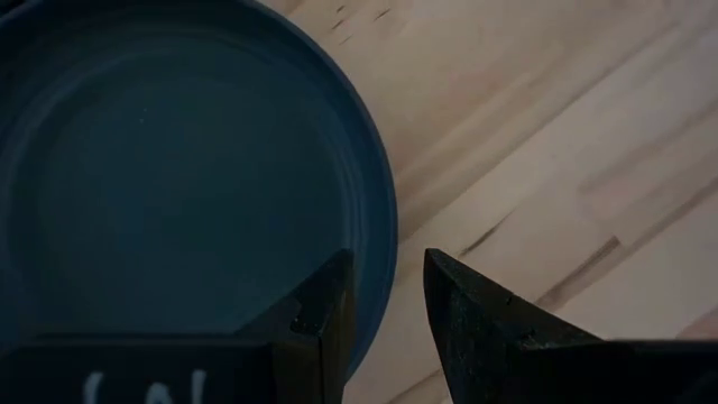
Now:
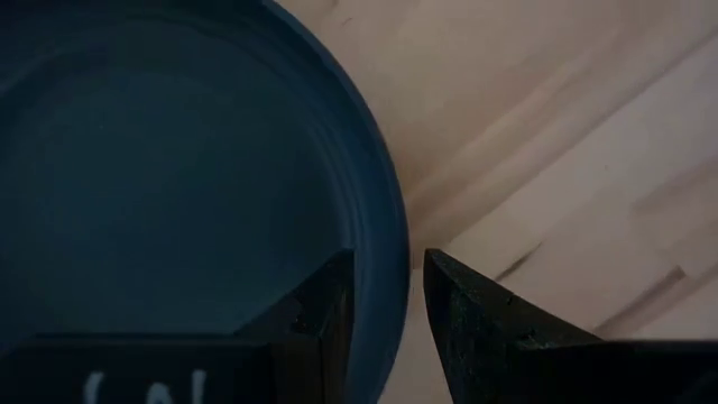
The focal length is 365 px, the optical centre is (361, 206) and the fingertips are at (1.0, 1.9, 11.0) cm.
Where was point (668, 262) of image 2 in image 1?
[606, 234]
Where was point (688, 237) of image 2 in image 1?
[621, 213]
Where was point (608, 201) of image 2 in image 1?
[557, 186]
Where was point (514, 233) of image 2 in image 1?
[479, 214]
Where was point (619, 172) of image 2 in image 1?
[566, 162]
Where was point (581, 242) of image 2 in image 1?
[534, 221]
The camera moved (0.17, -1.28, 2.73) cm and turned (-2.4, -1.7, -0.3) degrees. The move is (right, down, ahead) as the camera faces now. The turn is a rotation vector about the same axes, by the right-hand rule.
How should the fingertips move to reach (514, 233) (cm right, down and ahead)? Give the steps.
Same point in image 1: (479, 214)
Lens distortion: small
Corrected for the turn = (479, 214) rotated by (2.4, 1.7, 0.3) degrees = (491, 199)
Disparity in y = 199 − 233 = -34 px
Pixels from centre = 199 − 206 = -7 px
Depth = (focal length × move down − pixels from centre × move ahead) / disparity = (365 × (-1.28) − (-7) × 2.73) / (-34) = (-467.2 − (-19.11)) / (-34) = -448.09 / (-34) = 13.2 cm
Right of the camera = (x − centre x) × depth / focal length = (514 − 361) × 13.2 / 365 = 5.5 cm
Down from the camera = (y − centre y) × depth / focal length = (233 − 206) × 13.2 / 365 = 1.0 cm
From the fingertips = (right, down, depth) − fingertips = (5.5, 1.0, 13.2) − (1.0, 1.9, 11.0) = (4.5, -0.9, 2.2) cm
Between the fingers? no
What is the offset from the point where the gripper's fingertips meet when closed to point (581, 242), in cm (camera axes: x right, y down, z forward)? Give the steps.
Same point in image 1: (534, 221)
Lens distortion: small
Corrected for the turn = (534, 221) rotated by (2.4, 1.7, 0.3) degrees = (547, 207)
Disparity in y = 207 − 242 = -35 px
Pixels from centre = 207 − 206 = 1 px
Depth = (focal length × move down − pixels from centre × move ahead) / disparity = (365 × (-1.28) − 1 × 2.73) / (-35) = (-467.2 − 2.73) / (-35) = -469.93 / (-35) = 13.4 cm
Right of the camera = (x − centre x) × depth / focal length = (581 − 361) × 13.4 / 365 = 8.1 cm
Down from the camera = (y − centre y) × depth / focal length = (242 − 206) × 13.4 / 365 = 1.3 cm
From the fingertips = (right, down, depth) − fingertips = (8.1, 1.3, 13.4) − (1.0, 1.9, 11.0) = (7.1, -0.6, 2.4) cm
Between the fingers? no
